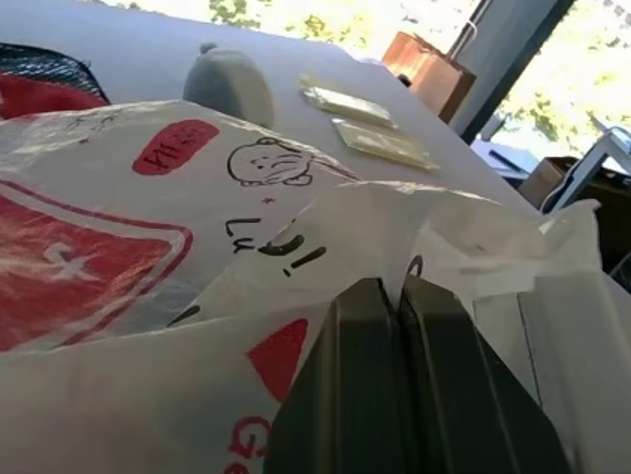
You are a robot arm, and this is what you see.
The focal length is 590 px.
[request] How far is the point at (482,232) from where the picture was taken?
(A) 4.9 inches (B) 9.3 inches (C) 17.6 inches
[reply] A
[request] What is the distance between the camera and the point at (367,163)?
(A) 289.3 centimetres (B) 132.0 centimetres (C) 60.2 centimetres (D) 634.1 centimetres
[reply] C
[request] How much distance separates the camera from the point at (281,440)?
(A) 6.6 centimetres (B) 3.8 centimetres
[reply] A
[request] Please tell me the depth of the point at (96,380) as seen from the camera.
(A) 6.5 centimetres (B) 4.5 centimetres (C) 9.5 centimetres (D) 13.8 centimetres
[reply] C
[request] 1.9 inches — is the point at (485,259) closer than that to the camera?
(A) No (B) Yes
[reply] A
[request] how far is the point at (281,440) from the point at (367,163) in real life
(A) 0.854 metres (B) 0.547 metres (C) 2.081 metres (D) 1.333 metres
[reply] B
